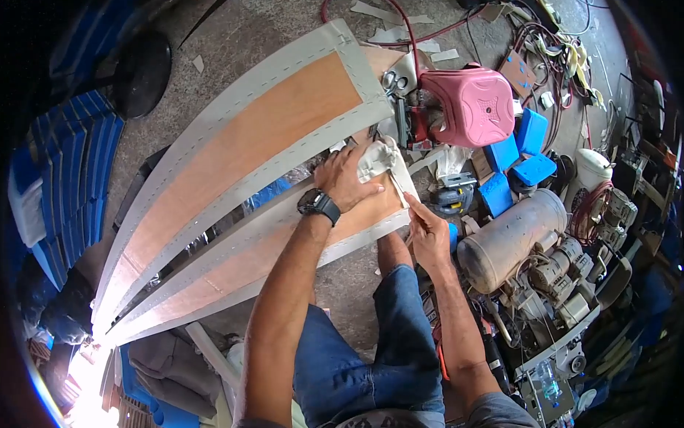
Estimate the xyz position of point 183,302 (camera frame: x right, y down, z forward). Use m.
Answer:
(-0.547, 0.290, 0.583)

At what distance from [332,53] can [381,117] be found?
13.6 centimetres

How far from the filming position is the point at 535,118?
63.3 centimetres

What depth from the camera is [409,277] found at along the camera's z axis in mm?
554

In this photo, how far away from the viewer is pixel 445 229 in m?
0.36

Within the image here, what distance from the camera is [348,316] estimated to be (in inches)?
56.12

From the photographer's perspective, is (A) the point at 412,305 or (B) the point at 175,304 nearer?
(A) the point at 412,305

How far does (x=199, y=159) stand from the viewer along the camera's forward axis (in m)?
0.36

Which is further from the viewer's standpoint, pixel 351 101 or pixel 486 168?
pixel 486 168

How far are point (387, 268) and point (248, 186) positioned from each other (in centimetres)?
45.4

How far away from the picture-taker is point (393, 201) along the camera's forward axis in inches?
18.23

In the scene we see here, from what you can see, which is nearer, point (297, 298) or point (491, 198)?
point (297, 298)

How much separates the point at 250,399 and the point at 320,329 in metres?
0.41

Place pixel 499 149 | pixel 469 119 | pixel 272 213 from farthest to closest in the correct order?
pixel 499 149
pixel 469 119
pixel 272 213

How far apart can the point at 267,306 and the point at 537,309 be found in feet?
4.03

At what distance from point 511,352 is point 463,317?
2.26 metres

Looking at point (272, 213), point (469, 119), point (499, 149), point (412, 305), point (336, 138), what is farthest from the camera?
point (499, 149)

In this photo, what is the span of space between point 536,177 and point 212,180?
1.19 m

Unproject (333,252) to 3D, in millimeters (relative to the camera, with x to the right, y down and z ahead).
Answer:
(-19, 88, 511)

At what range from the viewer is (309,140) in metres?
0.37

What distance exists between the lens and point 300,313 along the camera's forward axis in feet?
0.97

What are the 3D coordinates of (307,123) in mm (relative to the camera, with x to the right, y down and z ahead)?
(-58, -150, 352)

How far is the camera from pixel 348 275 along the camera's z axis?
117.0cm
